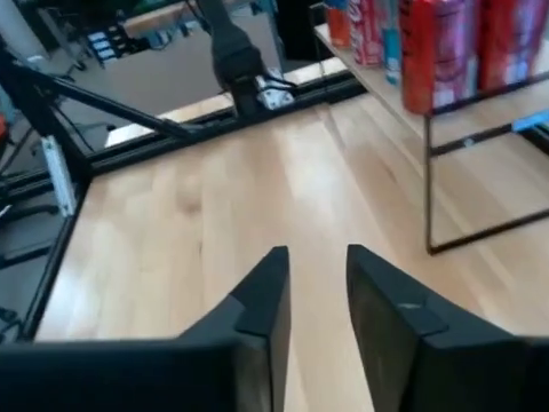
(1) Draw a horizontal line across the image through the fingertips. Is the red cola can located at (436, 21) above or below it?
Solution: above
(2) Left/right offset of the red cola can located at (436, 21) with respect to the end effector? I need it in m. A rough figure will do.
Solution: 0.11 right
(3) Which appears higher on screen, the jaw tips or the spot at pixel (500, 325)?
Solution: the jaw tips
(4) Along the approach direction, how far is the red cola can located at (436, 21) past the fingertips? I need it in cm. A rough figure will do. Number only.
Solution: 23
